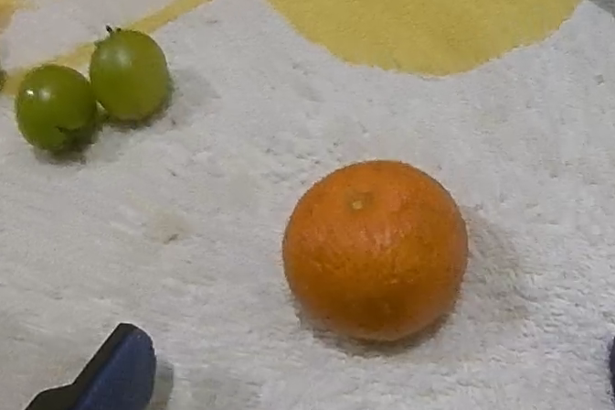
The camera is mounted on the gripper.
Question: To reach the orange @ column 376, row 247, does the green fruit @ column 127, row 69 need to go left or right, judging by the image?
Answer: right

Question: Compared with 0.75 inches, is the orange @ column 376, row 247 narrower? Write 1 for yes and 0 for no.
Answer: 0

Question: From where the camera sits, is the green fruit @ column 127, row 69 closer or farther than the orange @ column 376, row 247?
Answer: farther

